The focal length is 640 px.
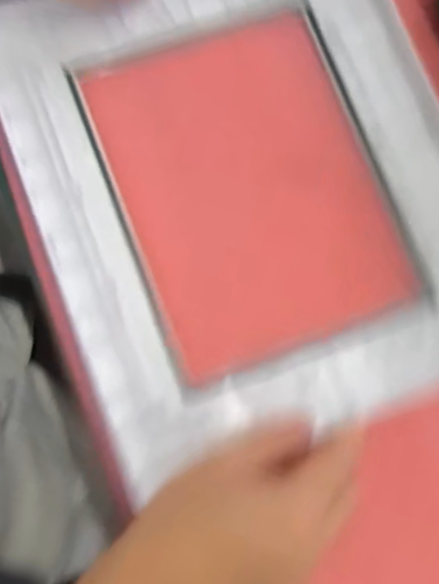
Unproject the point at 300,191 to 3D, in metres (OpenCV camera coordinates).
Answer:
(0.050, -0.062, 0.393)

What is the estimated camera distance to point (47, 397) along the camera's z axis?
1.724 ft

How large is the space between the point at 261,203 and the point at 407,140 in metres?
0.098

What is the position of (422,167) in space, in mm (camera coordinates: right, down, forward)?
(123, -76, 389)

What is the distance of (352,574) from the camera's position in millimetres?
374

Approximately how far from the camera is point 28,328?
0.536 metres

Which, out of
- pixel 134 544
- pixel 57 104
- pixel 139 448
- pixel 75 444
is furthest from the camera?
pixel 75 444

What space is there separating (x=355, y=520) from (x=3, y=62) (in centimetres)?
34.1

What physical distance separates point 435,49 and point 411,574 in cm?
32.8

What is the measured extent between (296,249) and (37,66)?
188 millimetres

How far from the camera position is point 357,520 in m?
0.379

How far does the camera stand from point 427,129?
1.274 ft

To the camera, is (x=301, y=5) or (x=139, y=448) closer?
(x=139, y=448)

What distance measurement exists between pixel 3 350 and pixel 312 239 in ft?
0.915

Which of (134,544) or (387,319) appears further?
(387,319)

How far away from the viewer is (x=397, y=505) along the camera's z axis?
1.246 feet

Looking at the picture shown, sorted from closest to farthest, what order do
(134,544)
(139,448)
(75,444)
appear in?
(134,544), (139,448), (75,444)

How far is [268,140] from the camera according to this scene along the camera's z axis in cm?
39.2

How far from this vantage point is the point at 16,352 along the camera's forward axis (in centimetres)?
52.3

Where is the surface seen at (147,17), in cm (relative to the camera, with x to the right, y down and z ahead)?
(-4.4, -16.8, 39.1)

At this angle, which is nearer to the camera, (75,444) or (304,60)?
(304,60)

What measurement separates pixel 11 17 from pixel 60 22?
0.091ft

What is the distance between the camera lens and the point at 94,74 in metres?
0.385
